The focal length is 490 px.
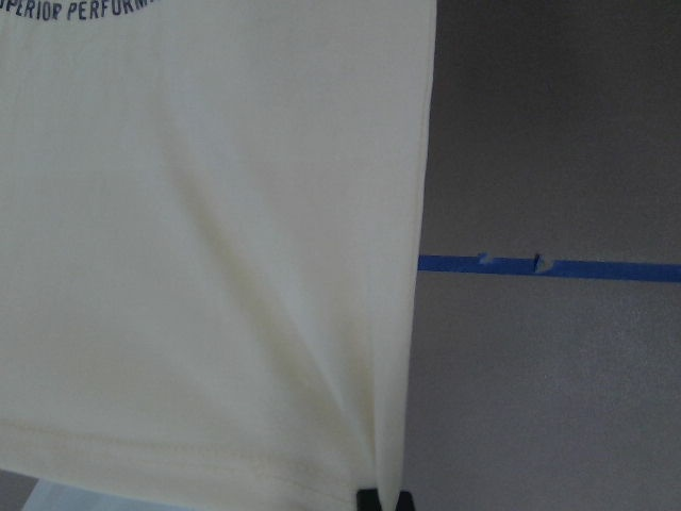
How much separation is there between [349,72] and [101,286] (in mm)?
173

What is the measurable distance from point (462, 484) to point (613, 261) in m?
0.174

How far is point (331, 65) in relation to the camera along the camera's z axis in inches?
9.40

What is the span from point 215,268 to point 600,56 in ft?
0.694

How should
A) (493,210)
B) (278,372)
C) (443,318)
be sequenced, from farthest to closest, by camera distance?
(443,318), (493,210), (278,372)

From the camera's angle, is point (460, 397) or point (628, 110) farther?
point (460, 397)

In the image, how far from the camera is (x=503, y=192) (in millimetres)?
267

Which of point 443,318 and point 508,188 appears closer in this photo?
point 508,188

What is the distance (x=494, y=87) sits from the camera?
0.249m

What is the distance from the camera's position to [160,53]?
26.4 cm

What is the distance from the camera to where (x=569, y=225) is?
26.4cm

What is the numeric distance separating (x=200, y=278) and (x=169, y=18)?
0.142m

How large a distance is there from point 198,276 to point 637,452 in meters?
0.271

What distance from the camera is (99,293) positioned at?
10.50 inches

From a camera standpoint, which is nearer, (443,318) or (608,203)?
(608,203)

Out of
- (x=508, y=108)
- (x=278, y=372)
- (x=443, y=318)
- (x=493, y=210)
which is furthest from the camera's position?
(x=443, y=318)

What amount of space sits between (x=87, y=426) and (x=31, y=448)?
37mm

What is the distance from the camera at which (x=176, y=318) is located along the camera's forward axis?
252mm

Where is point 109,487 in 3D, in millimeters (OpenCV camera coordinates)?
(-116, 116, 244)

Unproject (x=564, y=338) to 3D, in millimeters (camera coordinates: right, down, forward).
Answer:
(126, 48, 278)

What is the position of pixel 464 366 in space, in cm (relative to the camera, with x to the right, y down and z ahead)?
(7.4, 6.9, 29.9)

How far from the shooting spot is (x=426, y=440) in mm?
322

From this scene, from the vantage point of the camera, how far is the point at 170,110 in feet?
0.849
